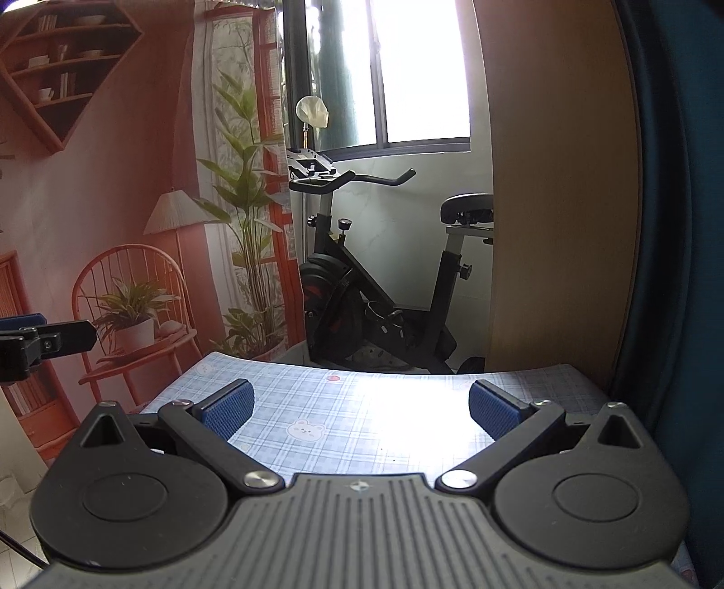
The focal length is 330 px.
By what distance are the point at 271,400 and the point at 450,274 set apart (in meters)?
0.735

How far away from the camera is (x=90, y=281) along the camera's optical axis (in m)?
0.771

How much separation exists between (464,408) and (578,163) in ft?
1.683

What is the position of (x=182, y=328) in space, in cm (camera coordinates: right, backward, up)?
(-60.7, -105.3, -9.9)

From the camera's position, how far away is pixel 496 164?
2.022 ft

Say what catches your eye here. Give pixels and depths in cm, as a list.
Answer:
- blue-checked cloth-covered desk (362, 408): 60.3 cm

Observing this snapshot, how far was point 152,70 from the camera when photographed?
74.9 centimetres

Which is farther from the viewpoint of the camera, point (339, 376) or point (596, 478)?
point (339, 376)

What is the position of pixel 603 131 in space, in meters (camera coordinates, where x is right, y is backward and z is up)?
(0.462, -0.455, 0.316)

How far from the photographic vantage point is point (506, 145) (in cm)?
58.8

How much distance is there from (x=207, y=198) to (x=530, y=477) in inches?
47.27

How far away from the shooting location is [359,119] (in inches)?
64.59

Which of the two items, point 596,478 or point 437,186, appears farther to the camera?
point 437,186

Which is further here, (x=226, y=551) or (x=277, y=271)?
(x=277, y=271)

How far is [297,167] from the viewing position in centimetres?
129.8

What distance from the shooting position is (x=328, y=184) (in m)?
1.059

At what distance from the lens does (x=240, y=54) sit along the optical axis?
99.3 cm

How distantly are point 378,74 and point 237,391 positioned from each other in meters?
1.787
